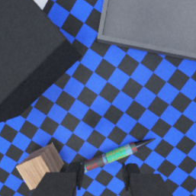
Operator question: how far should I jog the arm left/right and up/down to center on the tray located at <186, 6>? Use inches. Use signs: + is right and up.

(+3.9, +6.7)

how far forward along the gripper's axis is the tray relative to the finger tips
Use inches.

2.2

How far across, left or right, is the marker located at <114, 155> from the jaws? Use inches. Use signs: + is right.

+0.6

